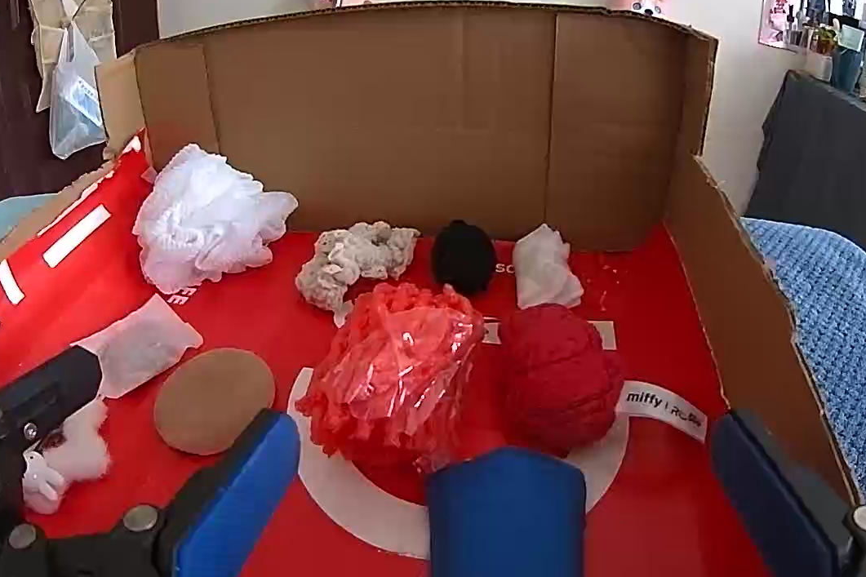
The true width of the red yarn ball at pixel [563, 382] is 1.7 inches.
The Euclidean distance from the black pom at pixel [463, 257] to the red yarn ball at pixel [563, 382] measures 3.9 inches.
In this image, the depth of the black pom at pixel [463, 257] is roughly 9.8 inches.
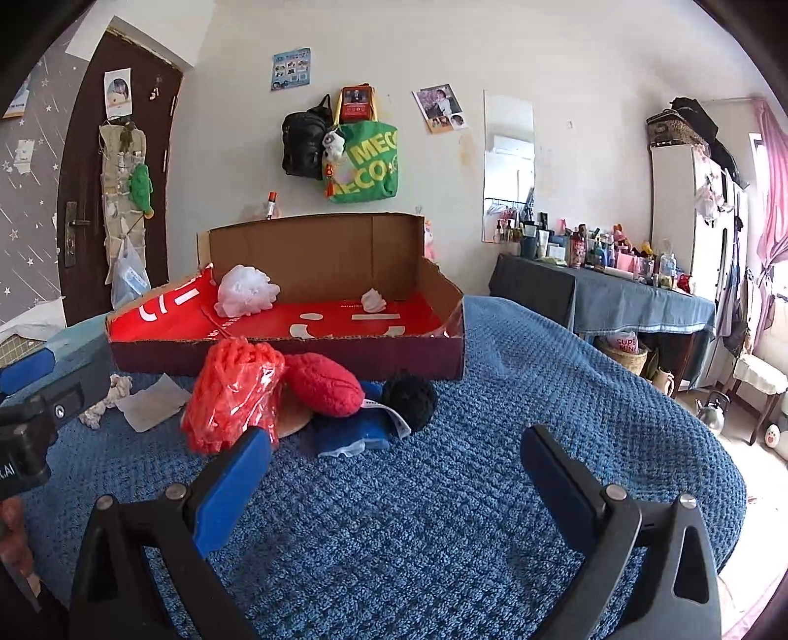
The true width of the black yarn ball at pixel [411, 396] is 1.5 inches.
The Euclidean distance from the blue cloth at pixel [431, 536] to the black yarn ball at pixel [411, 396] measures 3.4 inches.
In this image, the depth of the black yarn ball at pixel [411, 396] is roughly 7.1 inches.
